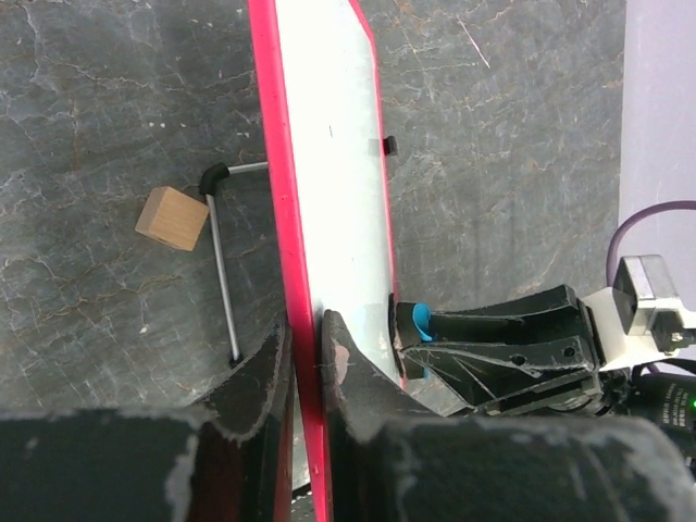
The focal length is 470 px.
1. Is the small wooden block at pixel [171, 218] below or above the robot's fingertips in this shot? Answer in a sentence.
In the shot, the small wooden block at pixel [171, 218] is above the robot's fingertips.
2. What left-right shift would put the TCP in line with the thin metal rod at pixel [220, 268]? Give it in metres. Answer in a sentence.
It comes to 0.063 m left.
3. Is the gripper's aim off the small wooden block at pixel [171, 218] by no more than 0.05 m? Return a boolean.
False
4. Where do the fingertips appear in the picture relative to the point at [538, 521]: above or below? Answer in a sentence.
In the picture, the fingertips are above the point at [538, 521].
